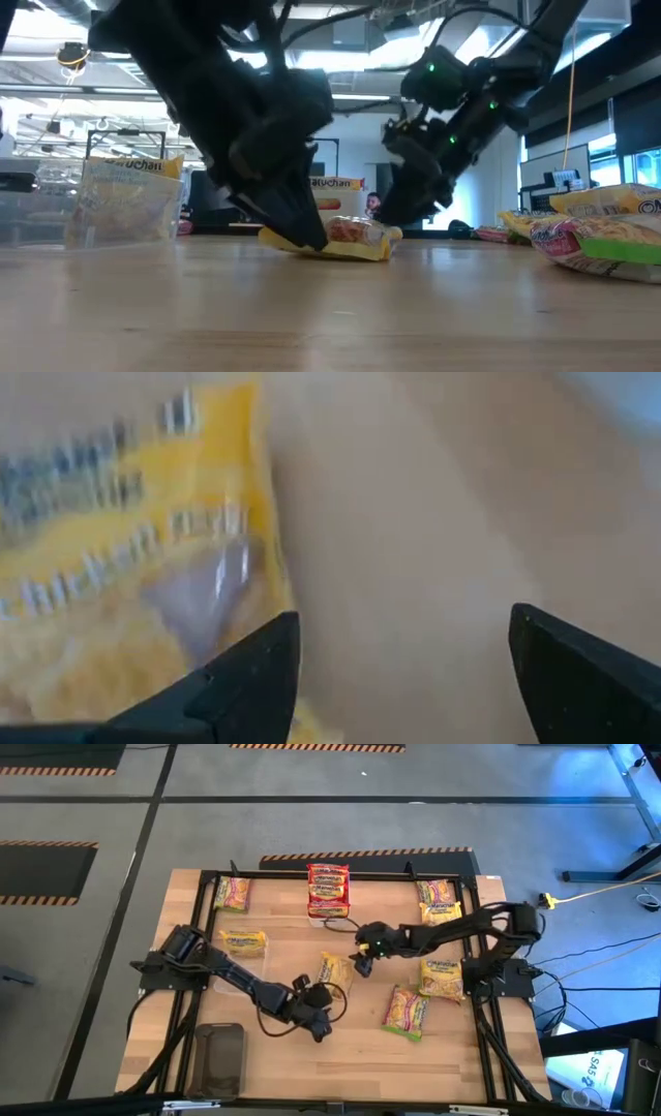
1. How far left or right should I steer the arm to line up with the packet at x=100, y=575?
9.9 centimeters to the left
2. Along the approach direction, how far must the gripper still advance to reach the packet at x=100, y=575?
approximately 4.5 centimeters
